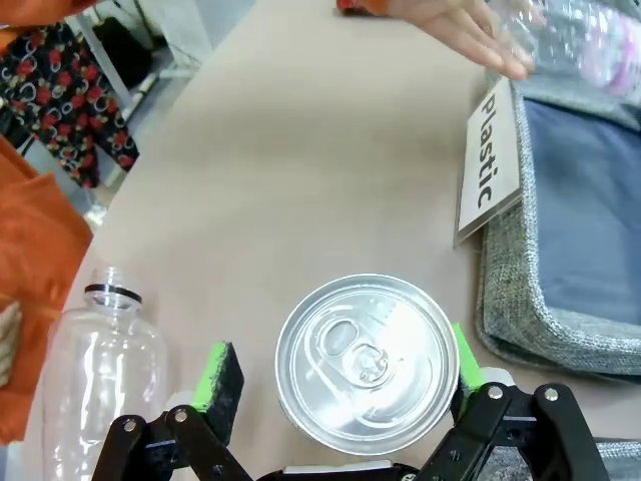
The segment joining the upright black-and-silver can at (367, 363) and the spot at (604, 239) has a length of two hundred fifty-six millimetres.
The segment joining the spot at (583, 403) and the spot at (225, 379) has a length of two hundred thirty-six millimetres.
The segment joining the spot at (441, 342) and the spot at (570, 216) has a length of two hundred twenty-one millimetres.
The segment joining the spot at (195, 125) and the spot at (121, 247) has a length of one hundred thirty-eight millimetres.
